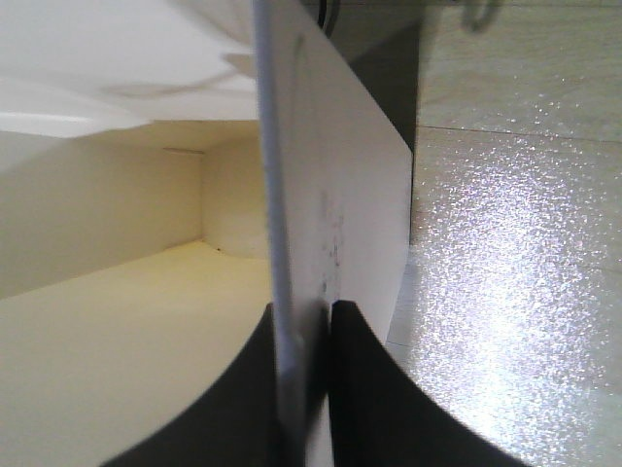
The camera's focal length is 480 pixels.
* **straight-line distance the spot at pixel 110,345 to the thin bin wall at pixel 321,184:** 255 mm
* **camera-nearest of the spot at pixel 179,417 and the thin bin wall at pixel 321,184:** The spot at pixel 179,417
* **the spot at pixel 110,345 z distance from camera:** 313 mm
* **the spot at pixel 170,340 z-depth:** 331 mm
* **the spot at pixel 510,364 observed depth:** 531 mm
* **measured distance the spot at pixel 18,182 to the spot at pixel 319,68:** 333 mm
